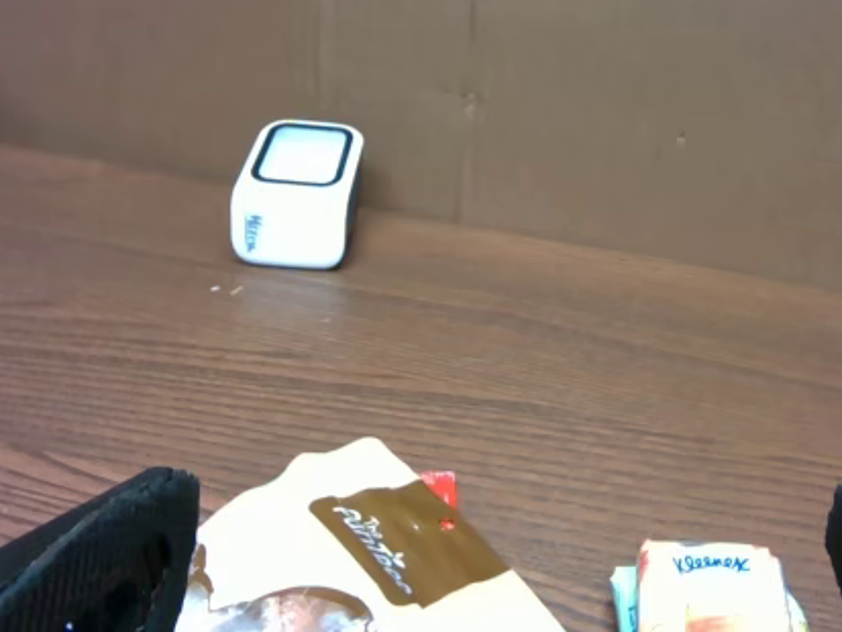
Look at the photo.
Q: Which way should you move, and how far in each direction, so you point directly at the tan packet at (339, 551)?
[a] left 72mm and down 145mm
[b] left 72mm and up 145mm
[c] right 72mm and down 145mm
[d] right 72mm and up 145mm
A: [a] left 72mm and down 145mm
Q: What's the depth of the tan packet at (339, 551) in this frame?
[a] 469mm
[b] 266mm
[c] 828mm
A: [b] 266mm
